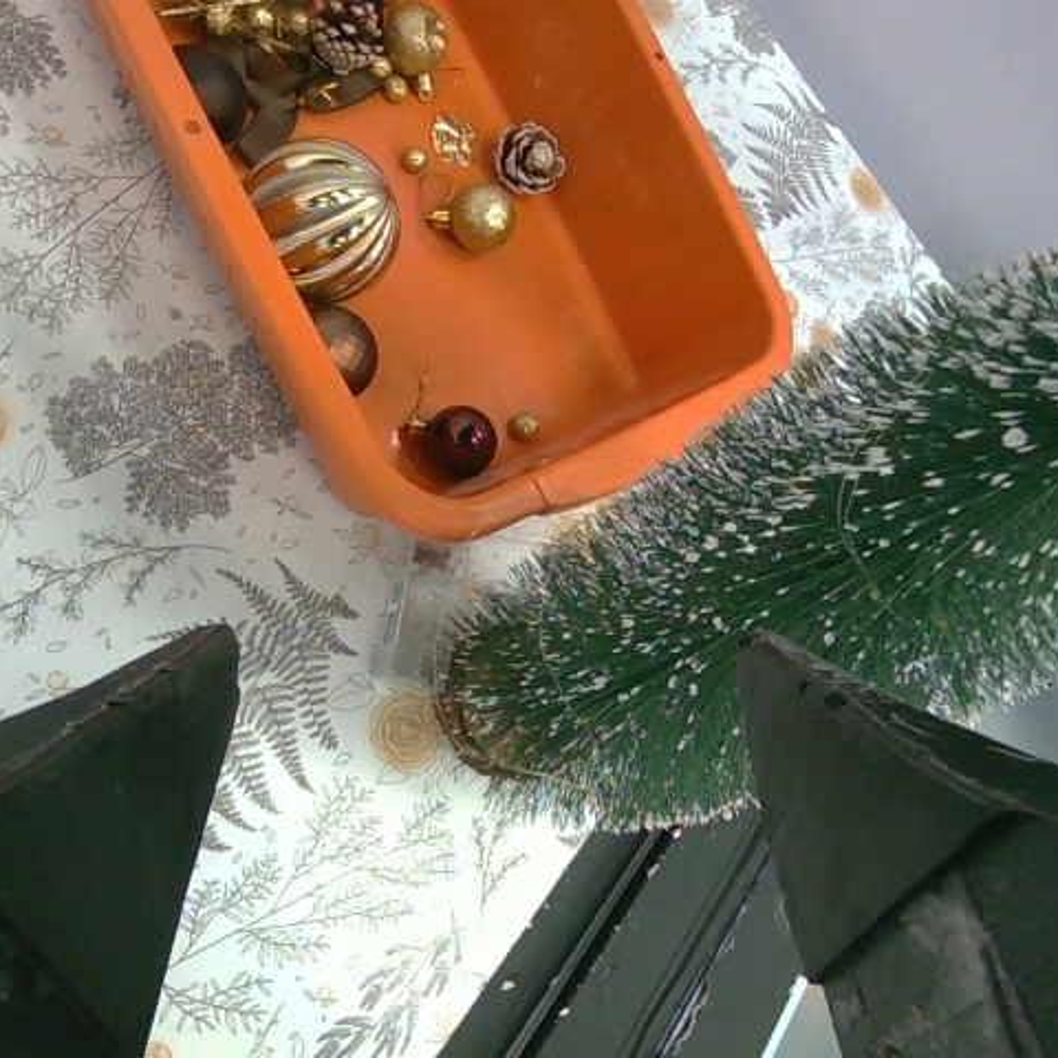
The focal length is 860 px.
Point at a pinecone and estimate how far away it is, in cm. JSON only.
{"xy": [530, 164], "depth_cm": 50.2}
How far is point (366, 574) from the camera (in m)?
0.433
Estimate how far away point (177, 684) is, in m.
0.121
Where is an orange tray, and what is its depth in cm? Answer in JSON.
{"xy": [629, 314], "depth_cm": 52.7}
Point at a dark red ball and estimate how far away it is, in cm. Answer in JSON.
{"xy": [461, 441], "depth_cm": 43.3}
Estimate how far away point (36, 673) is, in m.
0.353
